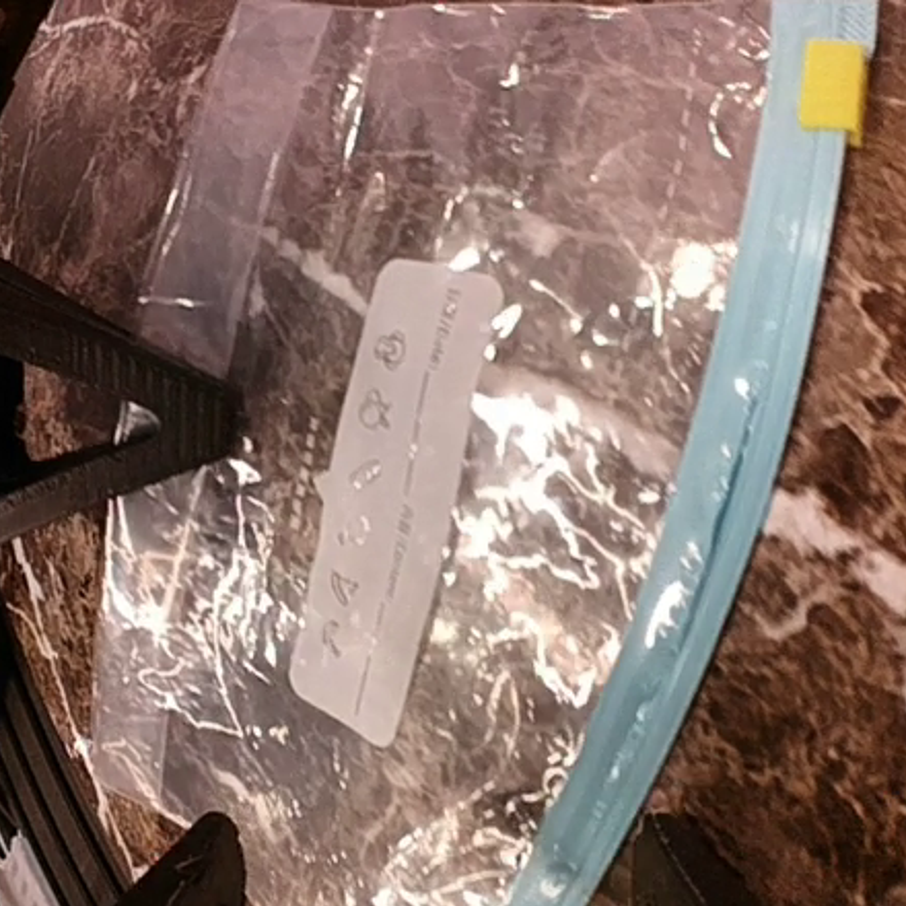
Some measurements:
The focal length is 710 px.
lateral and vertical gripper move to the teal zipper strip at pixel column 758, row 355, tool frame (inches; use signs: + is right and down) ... (1.7, -2.6)
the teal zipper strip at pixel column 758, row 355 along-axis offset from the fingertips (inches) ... 1.1
